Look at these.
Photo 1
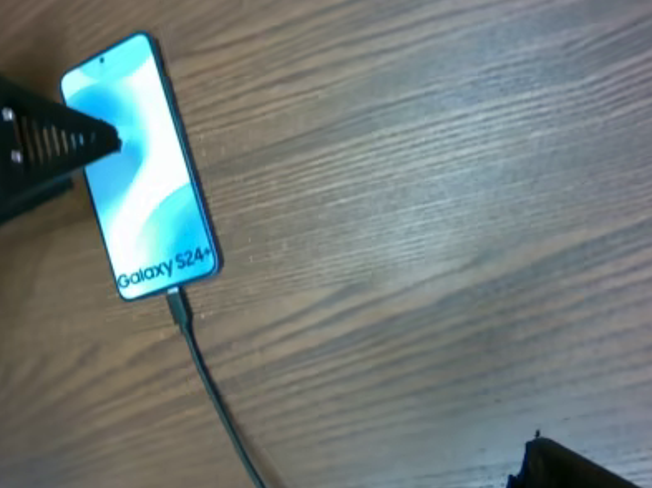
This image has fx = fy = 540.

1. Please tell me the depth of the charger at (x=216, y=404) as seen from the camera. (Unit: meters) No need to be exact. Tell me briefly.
Around 0.34 metres.
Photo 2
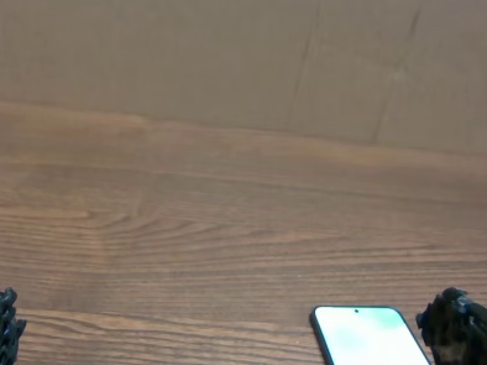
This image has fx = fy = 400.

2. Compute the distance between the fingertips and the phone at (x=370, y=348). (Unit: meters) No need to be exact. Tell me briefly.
It's 0.25 metres.
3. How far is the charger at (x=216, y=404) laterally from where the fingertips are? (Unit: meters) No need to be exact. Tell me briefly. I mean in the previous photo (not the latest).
0.03 metres to the left or so.
